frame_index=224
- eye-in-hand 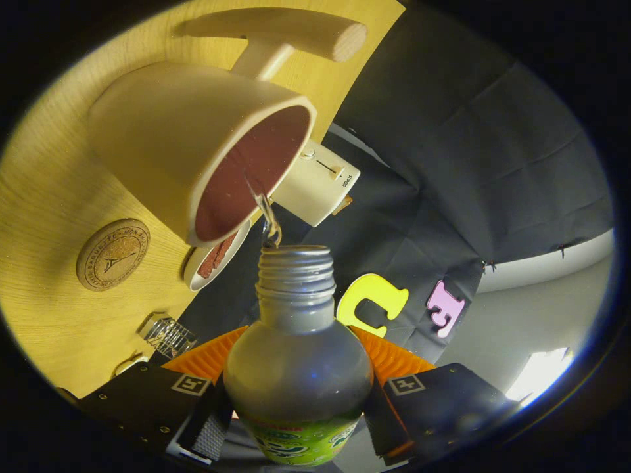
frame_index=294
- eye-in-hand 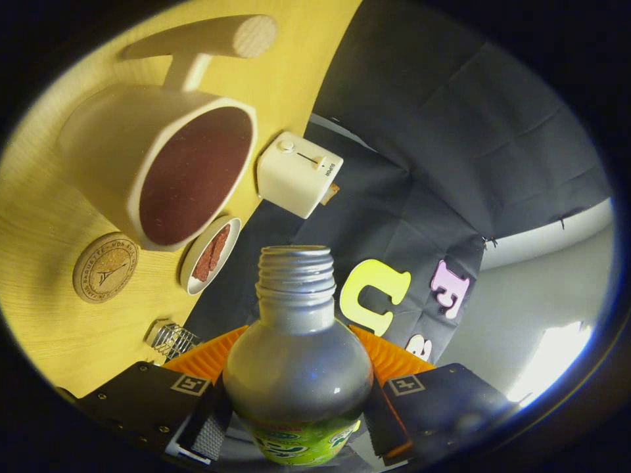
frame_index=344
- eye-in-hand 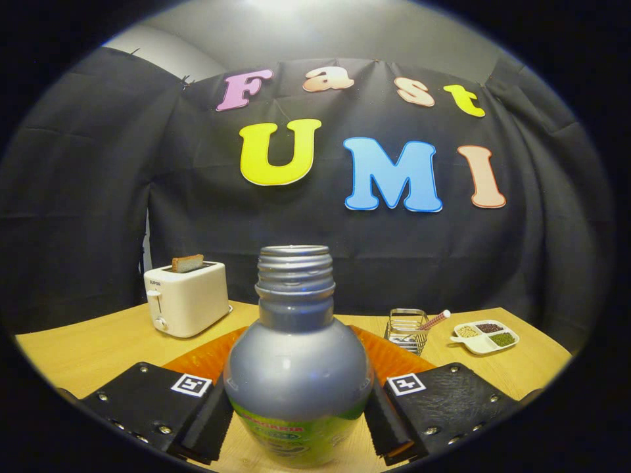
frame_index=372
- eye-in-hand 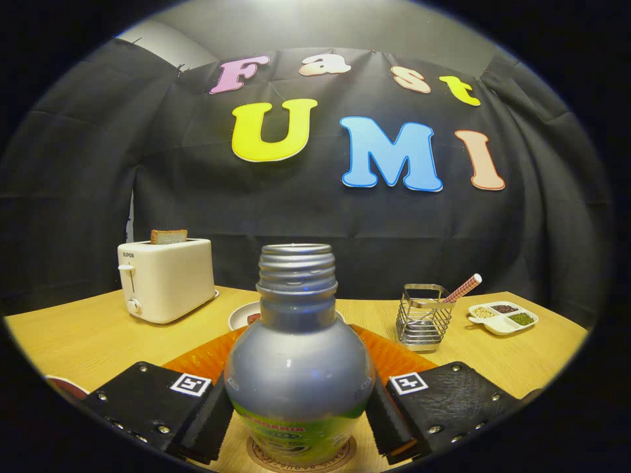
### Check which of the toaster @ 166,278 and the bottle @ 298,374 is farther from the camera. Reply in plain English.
The toaster is farther.

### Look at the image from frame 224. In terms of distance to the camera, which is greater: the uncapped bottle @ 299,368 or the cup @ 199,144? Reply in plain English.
Farther: the uncapped bottle

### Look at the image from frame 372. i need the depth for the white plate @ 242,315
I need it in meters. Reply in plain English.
About 0.348 meters.

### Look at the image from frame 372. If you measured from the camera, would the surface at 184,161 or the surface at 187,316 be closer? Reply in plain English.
Closer: the surface at 187,316

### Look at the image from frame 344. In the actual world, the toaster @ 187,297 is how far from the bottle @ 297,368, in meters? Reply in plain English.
0.421 meters or so.

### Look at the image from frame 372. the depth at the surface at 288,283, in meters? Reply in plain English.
Estimated at 0.078 meters.

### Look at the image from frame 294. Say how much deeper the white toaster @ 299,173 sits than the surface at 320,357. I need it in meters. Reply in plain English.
0.342 meters behind.

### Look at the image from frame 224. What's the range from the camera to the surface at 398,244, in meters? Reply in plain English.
About 0.914 meters from the camera.

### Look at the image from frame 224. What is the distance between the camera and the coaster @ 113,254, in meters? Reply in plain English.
It's roughly 0.134 meters from the lens.

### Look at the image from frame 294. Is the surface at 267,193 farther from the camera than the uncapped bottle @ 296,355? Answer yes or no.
yes

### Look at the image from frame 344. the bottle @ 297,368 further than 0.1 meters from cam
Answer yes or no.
no

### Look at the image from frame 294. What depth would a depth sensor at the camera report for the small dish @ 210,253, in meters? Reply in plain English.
I'd estimate 0.405 meters.

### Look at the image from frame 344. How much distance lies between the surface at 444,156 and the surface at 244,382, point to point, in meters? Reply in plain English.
Best guess: 0.851 meters.

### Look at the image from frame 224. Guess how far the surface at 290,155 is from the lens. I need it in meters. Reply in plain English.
0.120 meters.

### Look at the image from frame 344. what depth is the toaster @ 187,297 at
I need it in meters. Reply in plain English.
The toaster @ 187,297 sits about 0.382 meters away.

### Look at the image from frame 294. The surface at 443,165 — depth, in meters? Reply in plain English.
The depth is 0.875 meters.

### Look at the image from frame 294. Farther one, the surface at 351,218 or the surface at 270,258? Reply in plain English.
The surface at 351,218 sits farther back.

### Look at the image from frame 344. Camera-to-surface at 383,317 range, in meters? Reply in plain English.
About 0.485 meters from the camera.

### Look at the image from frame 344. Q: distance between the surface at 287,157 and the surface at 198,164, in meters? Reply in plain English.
~0.397 meters

